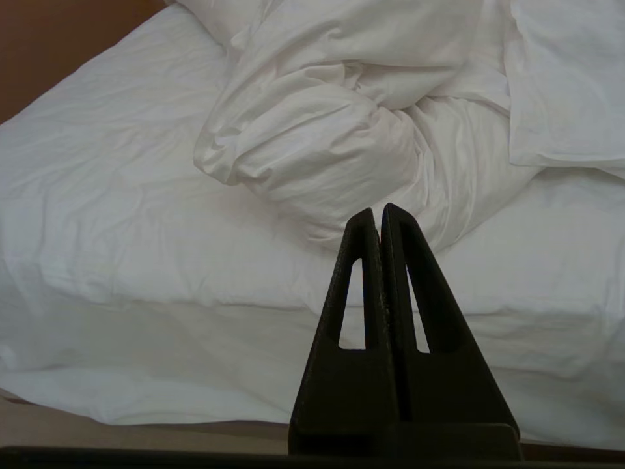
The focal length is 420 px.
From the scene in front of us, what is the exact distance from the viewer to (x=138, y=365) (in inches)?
23.78

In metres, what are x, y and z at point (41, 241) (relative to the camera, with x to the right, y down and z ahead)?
(-0.325, 0.009, 0.534)

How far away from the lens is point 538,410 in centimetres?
49.0

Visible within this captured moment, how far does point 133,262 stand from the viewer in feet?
1.643

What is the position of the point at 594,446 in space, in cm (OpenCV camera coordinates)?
(35.4, 26.7, 50.7)

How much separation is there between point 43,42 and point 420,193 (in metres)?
1.908

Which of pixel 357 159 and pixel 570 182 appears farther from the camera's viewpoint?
pixel 570 182

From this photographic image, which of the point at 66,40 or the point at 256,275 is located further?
the point at 66,40

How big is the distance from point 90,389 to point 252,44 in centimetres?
54.4

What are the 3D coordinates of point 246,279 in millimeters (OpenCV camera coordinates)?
(-71, 49, 470)

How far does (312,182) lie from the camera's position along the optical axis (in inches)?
14.57

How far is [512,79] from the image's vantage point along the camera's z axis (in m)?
0.470

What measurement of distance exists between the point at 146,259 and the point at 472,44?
44.0cm

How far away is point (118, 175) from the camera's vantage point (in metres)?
0.597

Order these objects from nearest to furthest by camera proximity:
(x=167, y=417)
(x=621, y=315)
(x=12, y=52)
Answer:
(x=621, y=315), (x=167, y=417), (x=12, y=52)

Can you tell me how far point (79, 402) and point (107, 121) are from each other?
43.8cm

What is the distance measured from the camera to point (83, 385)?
0.645 metres

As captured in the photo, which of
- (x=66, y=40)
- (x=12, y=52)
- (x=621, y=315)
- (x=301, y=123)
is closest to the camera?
(x=301, y=123)

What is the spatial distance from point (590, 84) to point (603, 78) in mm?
16

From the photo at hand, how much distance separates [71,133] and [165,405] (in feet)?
1.451

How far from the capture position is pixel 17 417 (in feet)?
3.217

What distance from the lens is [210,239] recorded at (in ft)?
1.640
